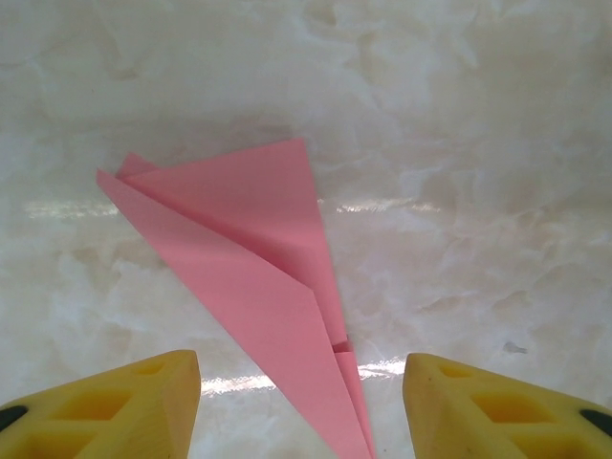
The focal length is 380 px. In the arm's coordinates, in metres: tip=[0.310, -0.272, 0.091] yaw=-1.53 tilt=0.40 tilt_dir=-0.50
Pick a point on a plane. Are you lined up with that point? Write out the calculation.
Plane: at (257, 287)
Going straight down, the gripper lands at: (265, 290)
Gap right in the image ≈ -0.003 m
Gap up in the image ≈ 0.001 m
Image right, in the arm's axes = (cos(yaw), sin(yaw)) = (cos(-1.53), sin(-1.53)) = (0.041, -0.999)
Image up, in the arm's axes = (-sin(yaw), cos(yaw)) = (0.999, 0.041)
Move = gap right × image right + gap up × image up = -0.003 × (0.041, -0.999) + 0.001 × (0.999, 0.041) = (0.001, 0.003) m
New position = tip + move = (0.310, -0.272) + (0.001, 0.003) = (0.311, -0.269) m
Distance to move = √(0.001² + 0.003²) = 0.003 m
Lined up (within 0.02 m)? 0.003 < 0.02, so yes
